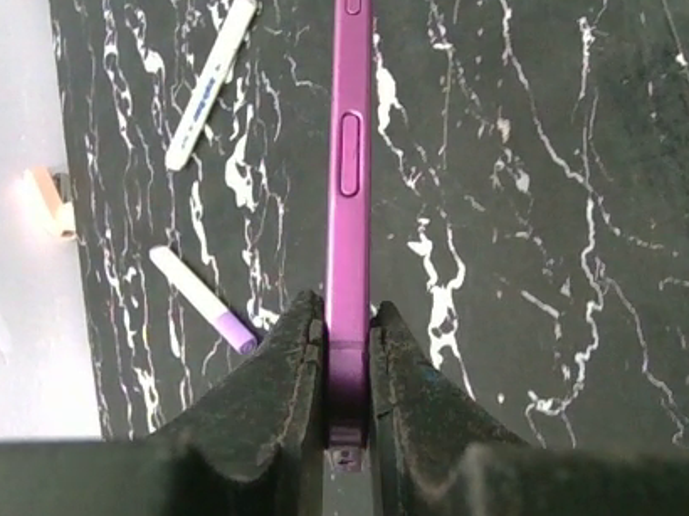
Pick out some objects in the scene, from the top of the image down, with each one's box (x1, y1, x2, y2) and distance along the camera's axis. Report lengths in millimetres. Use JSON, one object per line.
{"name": "small beige block", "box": [24, 166, 76, 239], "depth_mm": 628}
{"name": "white marker", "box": [150, 247, 257, 355], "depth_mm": 456}

